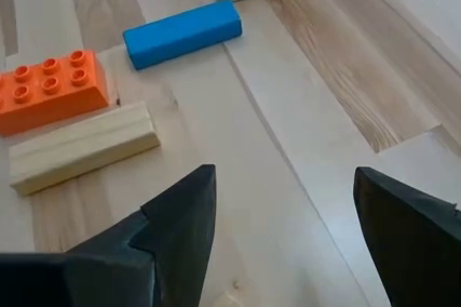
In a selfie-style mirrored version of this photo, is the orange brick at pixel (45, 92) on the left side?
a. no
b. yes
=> a. no
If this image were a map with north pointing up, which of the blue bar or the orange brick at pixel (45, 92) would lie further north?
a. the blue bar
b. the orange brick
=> a. the blue bar
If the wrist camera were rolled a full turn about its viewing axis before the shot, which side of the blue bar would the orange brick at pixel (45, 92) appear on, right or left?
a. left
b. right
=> a. left
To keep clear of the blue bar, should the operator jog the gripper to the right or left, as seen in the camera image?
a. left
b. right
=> b. right
